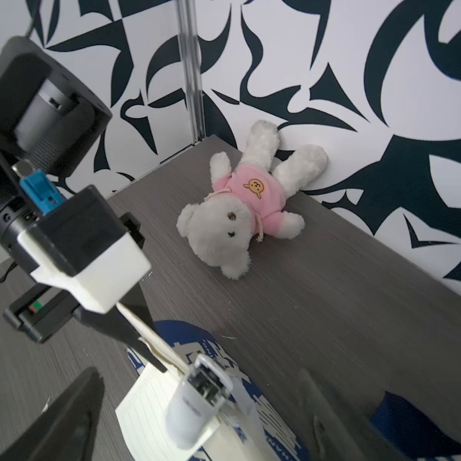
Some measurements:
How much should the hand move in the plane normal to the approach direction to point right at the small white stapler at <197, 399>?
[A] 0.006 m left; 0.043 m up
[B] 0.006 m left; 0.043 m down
[B]
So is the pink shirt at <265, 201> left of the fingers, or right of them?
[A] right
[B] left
[A]
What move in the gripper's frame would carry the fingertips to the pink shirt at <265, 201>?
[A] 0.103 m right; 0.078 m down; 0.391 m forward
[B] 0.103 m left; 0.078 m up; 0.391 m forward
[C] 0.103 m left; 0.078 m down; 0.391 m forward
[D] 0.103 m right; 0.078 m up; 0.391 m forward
[A]
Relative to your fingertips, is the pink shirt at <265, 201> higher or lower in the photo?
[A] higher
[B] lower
[A]
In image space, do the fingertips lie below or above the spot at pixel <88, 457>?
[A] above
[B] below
[A]
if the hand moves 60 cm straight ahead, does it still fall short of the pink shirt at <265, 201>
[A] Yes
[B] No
[B]
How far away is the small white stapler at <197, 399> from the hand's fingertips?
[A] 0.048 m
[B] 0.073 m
[A]
